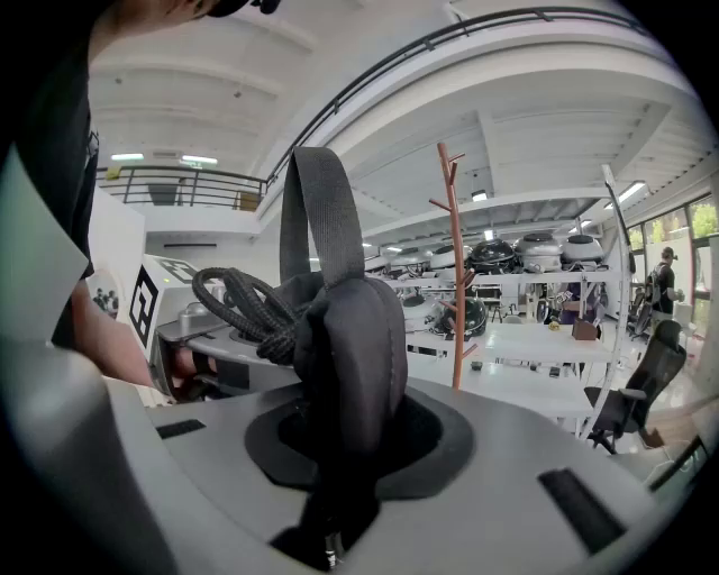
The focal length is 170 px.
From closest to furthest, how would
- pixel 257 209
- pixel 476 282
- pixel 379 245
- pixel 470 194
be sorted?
pixel 476 282, pixel 379 245, pixel 470 194, pixel 257 209

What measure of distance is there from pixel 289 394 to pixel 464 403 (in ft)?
0.28

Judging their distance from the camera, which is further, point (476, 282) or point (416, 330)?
point (416, 330)

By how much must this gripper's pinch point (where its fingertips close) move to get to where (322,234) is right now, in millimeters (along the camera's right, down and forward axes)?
(-13, -82, -24)

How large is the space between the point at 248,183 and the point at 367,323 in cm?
522.3

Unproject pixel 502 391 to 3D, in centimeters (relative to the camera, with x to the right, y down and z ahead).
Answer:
(105.3, 75.4, 94.5)

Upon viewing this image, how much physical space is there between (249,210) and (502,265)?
4.65 m

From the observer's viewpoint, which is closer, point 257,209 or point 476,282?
point 476,282

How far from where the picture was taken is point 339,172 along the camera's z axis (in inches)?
3.59

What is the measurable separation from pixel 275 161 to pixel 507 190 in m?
5.06

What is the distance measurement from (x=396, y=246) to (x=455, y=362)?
61.81 inches

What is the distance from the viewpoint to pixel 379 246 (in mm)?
2079

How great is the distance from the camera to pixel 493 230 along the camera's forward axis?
1.25 meters

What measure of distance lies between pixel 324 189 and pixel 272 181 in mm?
4496

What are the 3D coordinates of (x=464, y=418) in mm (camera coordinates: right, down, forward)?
(41, 51, 53)

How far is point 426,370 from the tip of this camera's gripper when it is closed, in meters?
1.75

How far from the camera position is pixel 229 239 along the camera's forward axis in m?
3.53

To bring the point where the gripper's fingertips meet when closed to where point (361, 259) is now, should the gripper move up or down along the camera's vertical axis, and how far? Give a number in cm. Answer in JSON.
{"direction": "up", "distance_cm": 6.9}

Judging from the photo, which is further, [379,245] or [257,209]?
[257,209]

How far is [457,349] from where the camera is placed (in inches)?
25.86

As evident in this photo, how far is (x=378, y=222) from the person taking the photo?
396.0 cm

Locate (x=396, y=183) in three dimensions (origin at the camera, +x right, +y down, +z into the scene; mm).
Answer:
(553, -1722, 2455)

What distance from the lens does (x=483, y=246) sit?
3.130ft

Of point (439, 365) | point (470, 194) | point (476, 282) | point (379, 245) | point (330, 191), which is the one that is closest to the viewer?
point (330, 191)

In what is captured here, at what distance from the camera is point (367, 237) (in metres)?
1.48

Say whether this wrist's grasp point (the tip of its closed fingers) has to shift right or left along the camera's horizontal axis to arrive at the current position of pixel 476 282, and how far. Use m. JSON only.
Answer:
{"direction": "right", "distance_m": 0.676}

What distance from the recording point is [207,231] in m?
2.78
